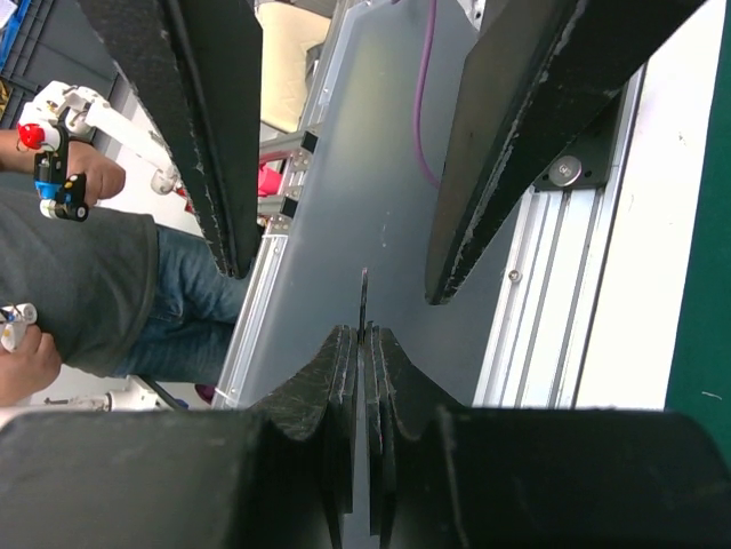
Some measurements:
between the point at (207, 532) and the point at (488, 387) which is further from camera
The point at (488, 387).
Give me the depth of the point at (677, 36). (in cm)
38.6cm.
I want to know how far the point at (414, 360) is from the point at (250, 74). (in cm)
42.6cm.
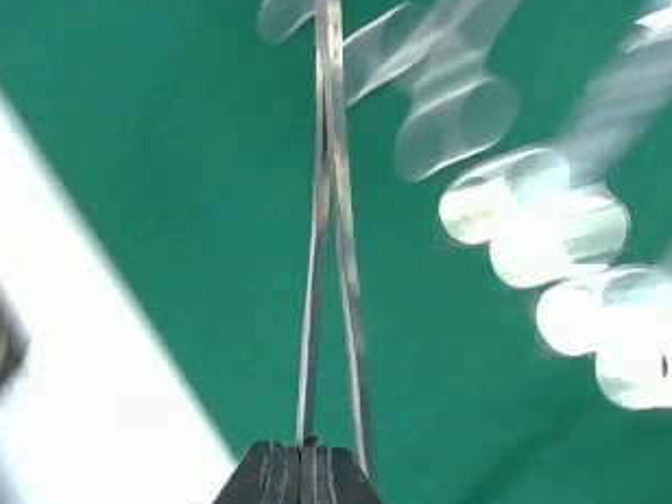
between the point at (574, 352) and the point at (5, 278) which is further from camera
The point at (5, 278).
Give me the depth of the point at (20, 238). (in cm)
48.9cm.
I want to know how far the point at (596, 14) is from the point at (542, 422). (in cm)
14.0cm.
